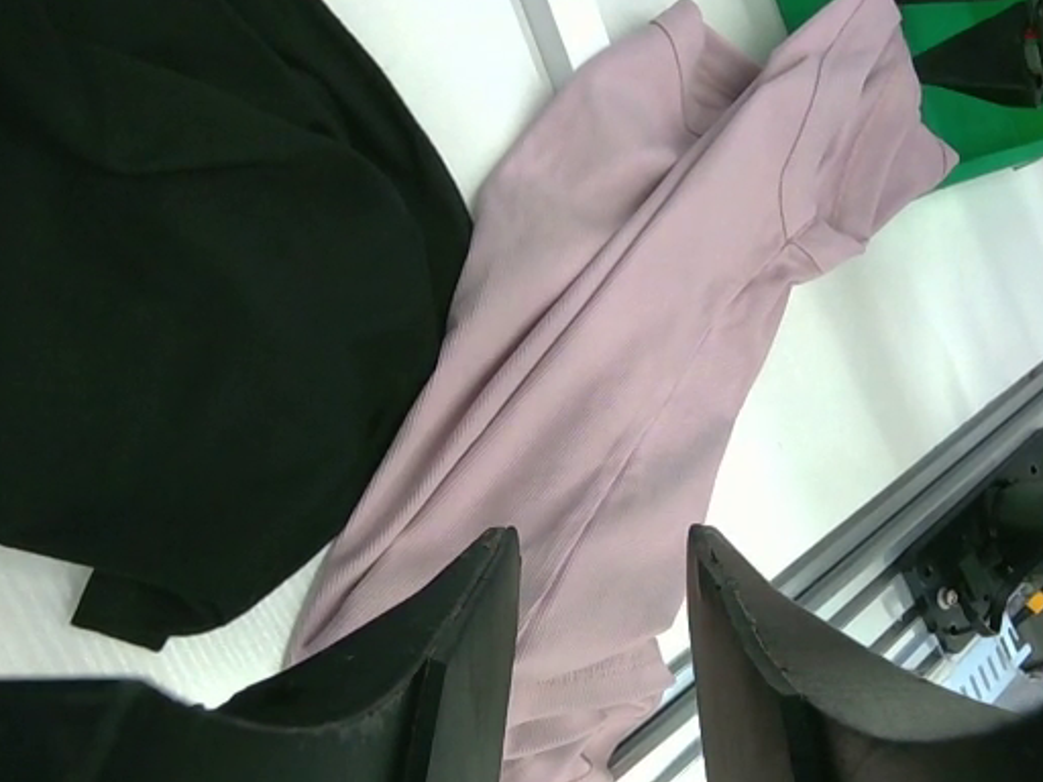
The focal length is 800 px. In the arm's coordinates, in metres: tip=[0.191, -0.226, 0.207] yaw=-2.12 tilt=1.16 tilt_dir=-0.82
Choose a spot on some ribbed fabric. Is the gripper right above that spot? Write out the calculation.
Ribbed fabric: at (687, 186)
Where the gripper would land: (352, 581)
Gap right in the picture ≈ 0.134 m
Gap up in the picture ≈ 0.187 m
Picture right, in the arm's axes = (cos(yaw), sin(yaw)) = (cos(-2.12), sin(-2.12)) = (-0.522, -0.853)
Picture up, in the arm's axes = (-sin(yaw), cos(yaw)) = (0.853, -0.522)
Move = gap right × picture right + gap up × picture up = 0.134 × (-0.522, -0.853) + 0.187 × (0.853, -0.522) = (0.090, -0.212) m
New position = tip + move = (0.191, -0.226) + (0.090, -0.212) = (0.281, -0.438) m
Distance to move = √(0.090² + (-0.212)²) = 0.230 m
Lined up (within 0.02 m)? 0.230 ≥ 0.02, so no
